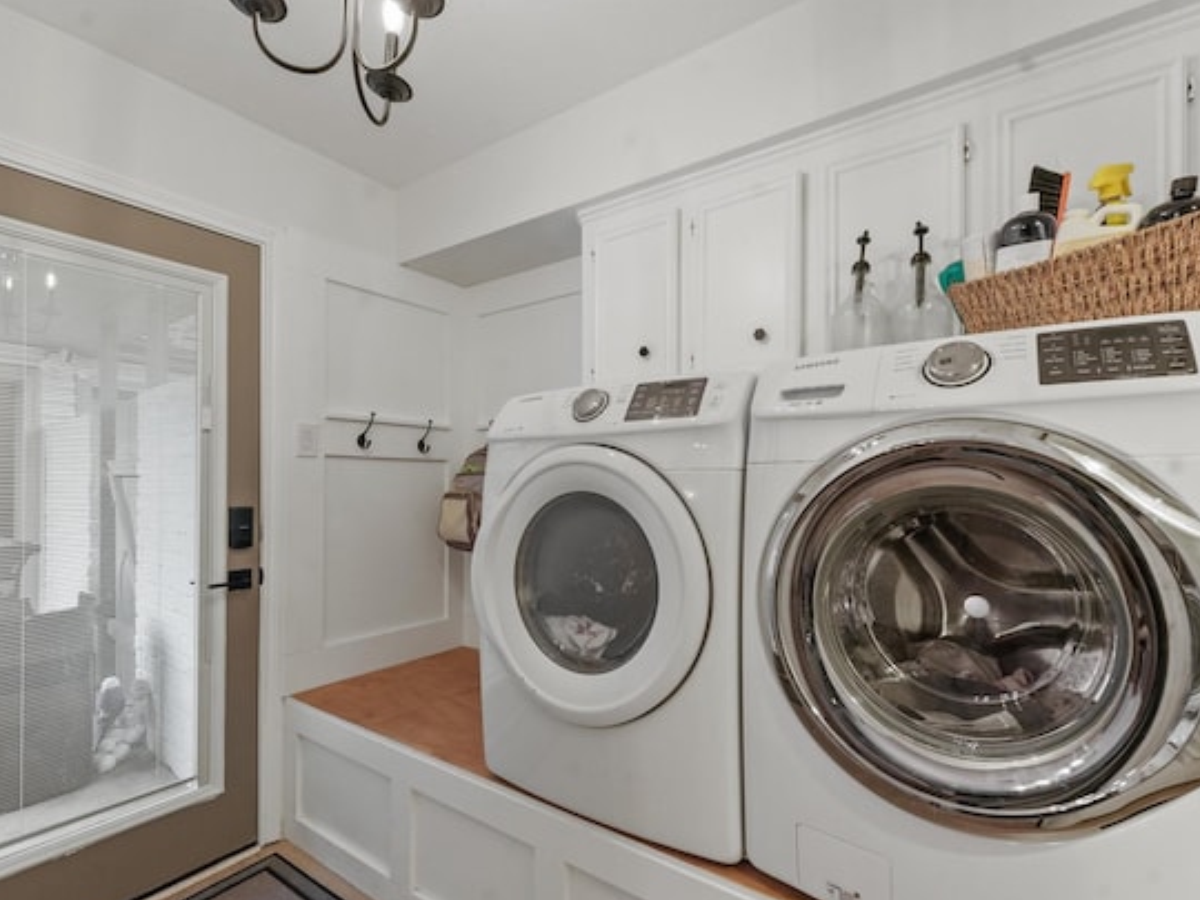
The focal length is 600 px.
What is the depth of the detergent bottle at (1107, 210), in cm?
110.1
